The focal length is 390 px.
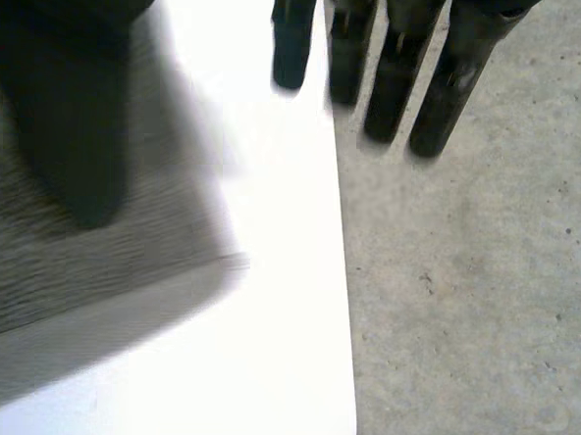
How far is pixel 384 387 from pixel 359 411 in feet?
0.17

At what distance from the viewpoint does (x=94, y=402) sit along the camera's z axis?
0.22m

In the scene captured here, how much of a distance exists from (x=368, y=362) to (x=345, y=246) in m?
0.16

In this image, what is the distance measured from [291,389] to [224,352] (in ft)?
0.39

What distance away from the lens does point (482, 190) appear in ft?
1.54

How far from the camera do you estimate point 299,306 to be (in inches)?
16.60

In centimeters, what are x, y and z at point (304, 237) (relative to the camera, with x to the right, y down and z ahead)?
(1.6, 2.2, 43.6)

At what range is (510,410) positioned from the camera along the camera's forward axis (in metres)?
0.47

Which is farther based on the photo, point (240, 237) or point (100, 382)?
point (240, 237)

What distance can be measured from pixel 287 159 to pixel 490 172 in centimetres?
25.0

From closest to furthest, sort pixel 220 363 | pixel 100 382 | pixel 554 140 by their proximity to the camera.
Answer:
pixel 100 382 < pixel 220 363 < pixel 554 140

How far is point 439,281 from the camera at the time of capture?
1.623ft

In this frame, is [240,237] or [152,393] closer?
[152,393]

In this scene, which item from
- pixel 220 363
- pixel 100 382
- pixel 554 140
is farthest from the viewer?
pixel 554 140

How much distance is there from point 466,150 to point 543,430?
340mm

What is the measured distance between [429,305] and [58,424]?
42.2 cm

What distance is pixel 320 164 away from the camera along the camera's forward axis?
48.1 centimetres

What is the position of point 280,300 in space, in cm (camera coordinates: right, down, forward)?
(-1.0, 8.3, 38.9)

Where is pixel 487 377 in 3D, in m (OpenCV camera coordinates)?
(0.240, 0.196, 0.478)

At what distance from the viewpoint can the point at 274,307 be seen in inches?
14.94

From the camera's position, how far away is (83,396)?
218 mm

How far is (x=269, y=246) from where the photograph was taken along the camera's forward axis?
1.220ft
